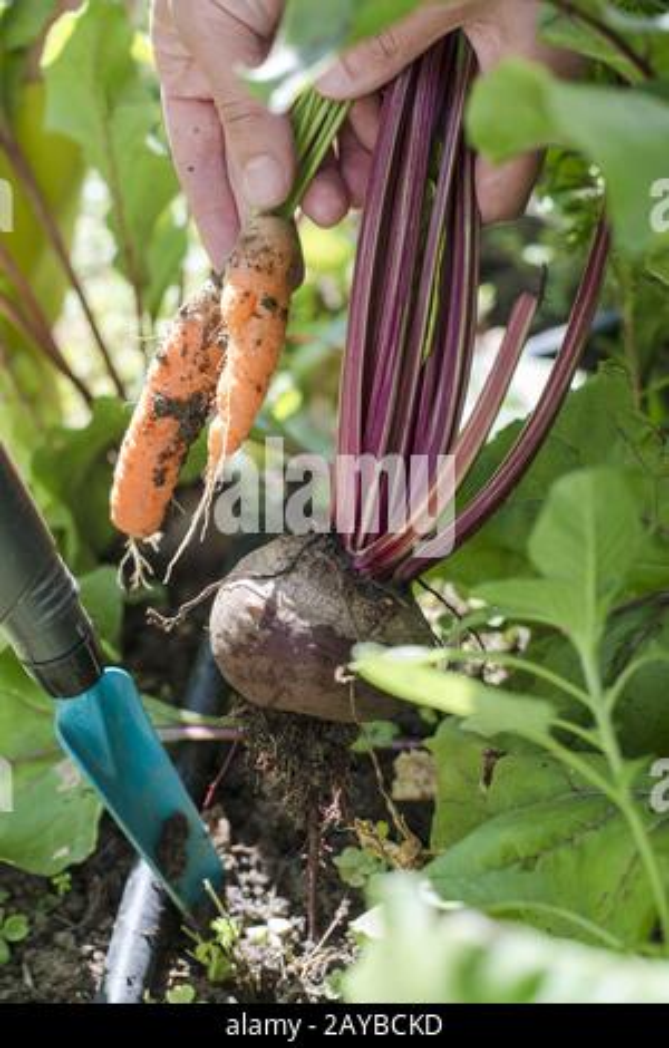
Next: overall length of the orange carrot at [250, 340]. It measures roughly 5.1 inches.
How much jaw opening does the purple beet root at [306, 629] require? It's about 2.9 inches across.
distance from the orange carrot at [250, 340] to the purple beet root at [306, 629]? That's roughly 4.1 inches.
